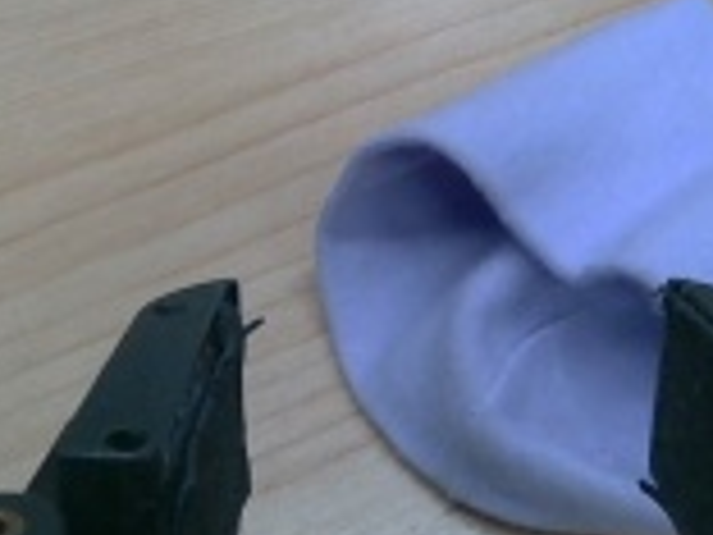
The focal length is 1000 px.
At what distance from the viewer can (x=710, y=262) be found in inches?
6.22

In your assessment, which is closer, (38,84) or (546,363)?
(546,363)

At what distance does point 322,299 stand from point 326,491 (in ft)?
0.114

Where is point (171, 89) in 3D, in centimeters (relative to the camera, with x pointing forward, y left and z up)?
(19.8, 3.7, 3.5)

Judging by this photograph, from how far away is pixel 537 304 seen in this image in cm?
15.8

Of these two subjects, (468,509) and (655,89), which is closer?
(468,509)

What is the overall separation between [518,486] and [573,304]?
31 millimetres

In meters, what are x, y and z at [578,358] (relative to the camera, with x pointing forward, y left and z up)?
(0.158, -0.035, -0.015)

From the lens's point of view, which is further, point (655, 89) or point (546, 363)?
point (655, 89)

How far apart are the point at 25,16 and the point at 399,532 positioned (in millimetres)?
134

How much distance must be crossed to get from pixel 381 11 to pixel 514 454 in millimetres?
106

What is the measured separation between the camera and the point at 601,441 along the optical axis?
0.499ft

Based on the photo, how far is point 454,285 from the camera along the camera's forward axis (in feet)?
0.542

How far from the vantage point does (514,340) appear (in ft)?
0.530

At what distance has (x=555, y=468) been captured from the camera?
14.4 cm

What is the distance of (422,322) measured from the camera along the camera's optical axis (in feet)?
0.538

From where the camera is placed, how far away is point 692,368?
0.303ft

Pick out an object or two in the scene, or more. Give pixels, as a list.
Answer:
- sock (683, 272)
